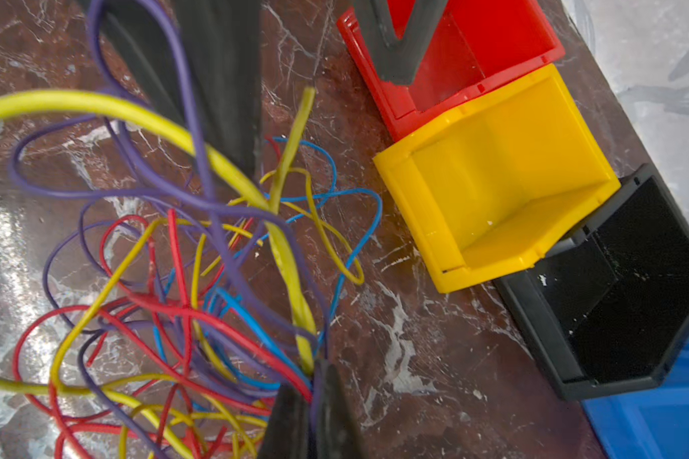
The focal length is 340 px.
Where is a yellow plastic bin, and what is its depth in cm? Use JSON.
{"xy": [496, 177], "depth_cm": 35.8}
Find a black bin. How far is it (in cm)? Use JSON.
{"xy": [607, 305], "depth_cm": 35.0}
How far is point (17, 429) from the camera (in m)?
0.200
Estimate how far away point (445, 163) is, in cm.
34.3
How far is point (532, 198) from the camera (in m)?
0.362
